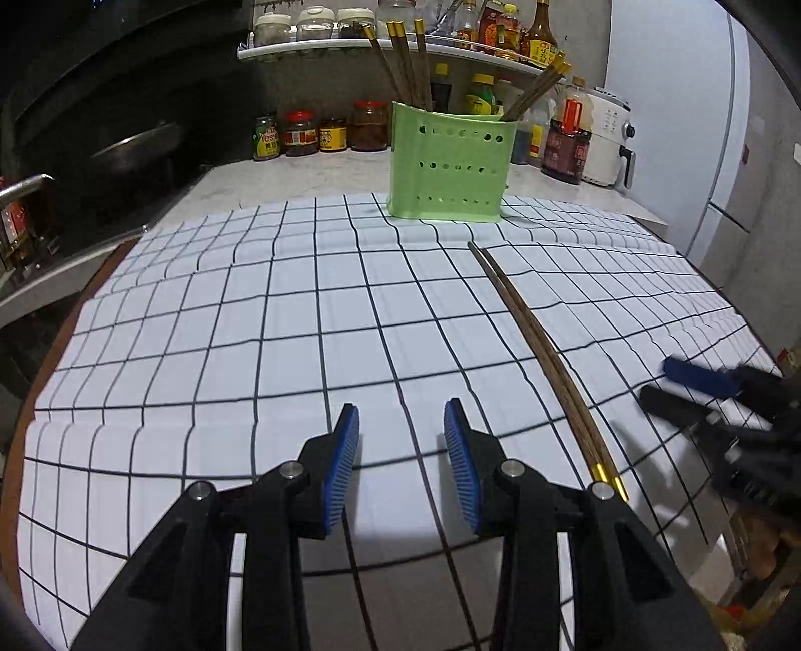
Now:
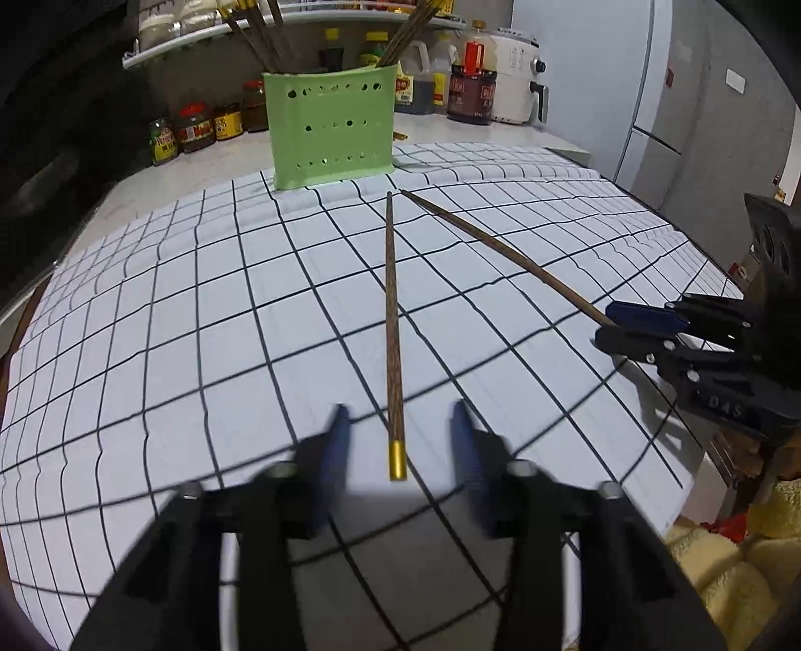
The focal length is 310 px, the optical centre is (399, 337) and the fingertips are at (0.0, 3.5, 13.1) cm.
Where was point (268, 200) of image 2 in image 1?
[386, 225]
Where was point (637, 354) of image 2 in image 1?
[681, 421]
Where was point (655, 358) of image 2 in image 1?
[697, 430]
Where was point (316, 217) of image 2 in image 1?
[434, 253]
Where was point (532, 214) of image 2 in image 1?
[618, 285]
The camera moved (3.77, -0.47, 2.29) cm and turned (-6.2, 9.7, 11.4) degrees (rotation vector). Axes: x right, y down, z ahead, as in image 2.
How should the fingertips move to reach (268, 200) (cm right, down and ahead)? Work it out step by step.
Match in image 1: (386, 225)
Lens distortion: too large to triangulate
Depth by eye ≈ 25.3 cm
Right of the camera ≈ -12.4 cm
Down from the camera ≈ -13.0 cm
Offset = (right, down, depth) − fingertips = (-12.4, -13.0, 25.3) − (0.0, 3.5, 13.1) = (-12.4, -16.5, 12.2) cm
Between the fingers? no
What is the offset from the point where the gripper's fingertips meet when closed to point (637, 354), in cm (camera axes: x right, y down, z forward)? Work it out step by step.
Match in image 1: (681, 421)
Lens distortion: too large to triangulate
Depth by eye ≈ 13.8 cm
Right of the camera ≈ 13.5 cm
Down from the camera ≈ 0.9 cm
Offset = (right, down, depth) − fingertips = (13.5, 0.9, 13.8) − (0.0, 3.5, 13.1) = (13.5, -2.6, 0.7) cm
Between the fingers? no
